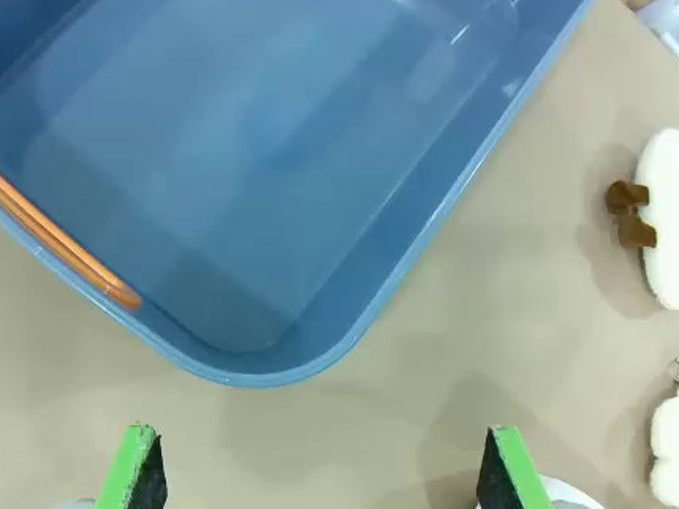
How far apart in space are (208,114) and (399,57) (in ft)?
0.333

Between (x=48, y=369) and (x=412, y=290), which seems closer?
(x=48, y=369)

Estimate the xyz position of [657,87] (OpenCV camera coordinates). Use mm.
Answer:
(214, -113, 334)

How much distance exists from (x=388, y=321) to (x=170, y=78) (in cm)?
15.4

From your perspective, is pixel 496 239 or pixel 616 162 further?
pixel 616 162

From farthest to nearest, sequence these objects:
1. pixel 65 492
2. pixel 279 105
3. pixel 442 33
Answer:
pixel 442 33 → pixel 279 105 → pixel 65 492

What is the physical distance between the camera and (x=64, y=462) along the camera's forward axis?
0.222 m

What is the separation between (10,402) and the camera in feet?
0.726

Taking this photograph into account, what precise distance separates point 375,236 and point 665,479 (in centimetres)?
21.0

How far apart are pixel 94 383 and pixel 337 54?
194 mm

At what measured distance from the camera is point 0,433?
0.714 feet

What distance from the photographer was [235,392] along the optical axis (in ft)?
0.804

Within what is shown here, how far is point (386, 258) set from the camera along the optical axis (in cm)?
18.6

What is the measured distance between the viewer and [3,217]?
153 mm

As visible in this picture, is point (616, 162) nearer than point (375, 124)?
No

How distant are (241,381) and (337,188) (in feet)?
0.414

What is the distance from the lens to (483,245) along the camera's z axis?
0.283 m

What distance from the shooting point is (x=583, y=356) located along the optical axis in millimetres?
286

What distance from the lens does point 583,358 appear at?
28.6 centimetres

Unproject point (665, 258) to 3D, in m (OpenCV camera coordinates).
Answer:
(0.176, 0.000, 0.277)

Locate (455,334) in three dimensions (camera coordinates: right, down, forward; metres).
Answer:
(0.056, 0.038, 0.272)

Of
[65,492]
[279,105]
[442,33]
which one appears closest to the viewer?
[65,492]

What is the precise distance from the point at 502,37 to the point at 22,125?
253 millimetres
